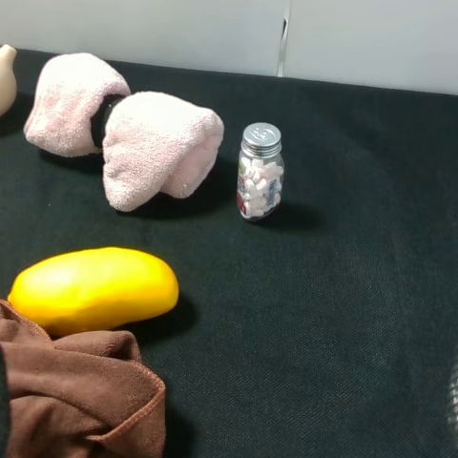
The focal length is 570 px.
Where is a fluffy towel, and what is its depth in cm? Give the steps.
Position in the image: (73, 85)
Opposite edges: (48, 151), (98, 58)
Apparent size = sqrt((98 - 48)**2 + (151 - 58)**2) = 106 px
Real size ~ 10.1 cm
Distance from the camera = focal length * real size / apparent size = 570 * 10.1 / 106 = 54.3 cm
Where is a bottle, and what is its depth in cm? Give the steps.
Position in the image: (260, 159)
Opposite edges: (258, 218), (263, 123)
Apparent size = sqrt((263 - 258)**2 + (218 - 123)**2) = 95 px
Real size ~ 8.7 cm
Distance from the camera = focal length * real size / apparent size = 570 * 8.7 / 95 = 52.2 cm
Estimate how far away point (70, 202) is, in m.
0.533
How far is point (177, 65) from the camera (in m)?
0.696
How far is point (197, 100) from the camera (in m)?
0.649
